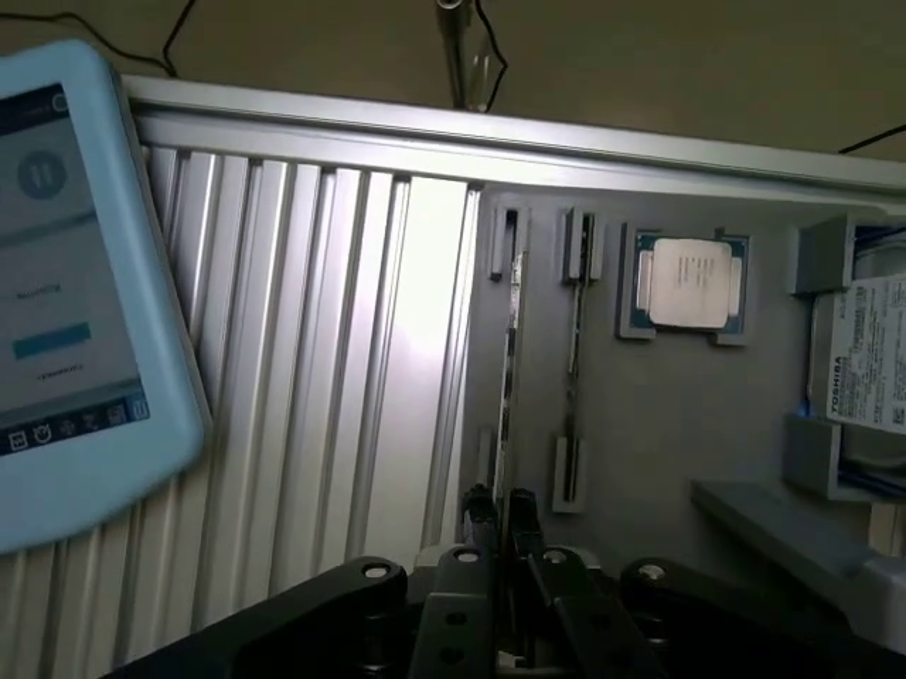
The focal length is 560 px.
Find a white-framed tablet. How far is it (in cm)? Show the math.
Pixel: (71, 283)
Edge pixels: (105, 61), (105, 521)
Span in the image = 521 − 61 = 460 px
True span ≈ 21.7 cm
Distance = focal length × true span / span in the image = 560 × 21.7 / 460 = 26.4 cm
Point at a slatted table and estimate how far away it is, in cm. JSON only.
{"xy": [340, 354], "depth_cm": 29.6}
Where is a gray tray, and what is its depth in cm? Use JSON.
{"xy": [666, 425], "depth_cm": 27.7}
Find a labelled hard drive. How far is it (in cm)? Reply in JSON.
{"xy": [864, 368], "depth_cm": 22.9}
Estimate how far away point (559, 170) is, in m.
0.29
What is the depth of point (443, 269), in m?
0.29
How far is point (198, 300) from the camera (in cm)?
29.6
